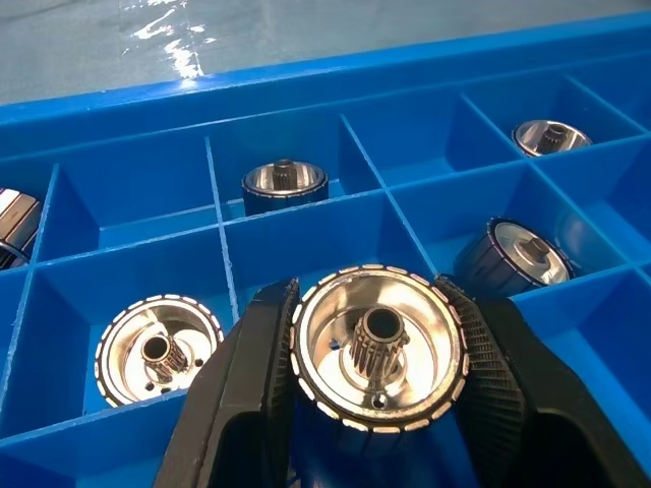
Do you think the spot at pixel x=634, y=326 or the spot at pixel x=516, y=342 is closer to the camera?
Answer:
spot at pixel x=516, y=342
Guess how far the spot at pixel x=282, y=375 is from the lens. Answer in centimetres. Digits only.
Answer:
7.4
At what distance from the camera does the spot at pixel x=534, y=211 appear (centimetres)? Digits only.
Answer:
14.9
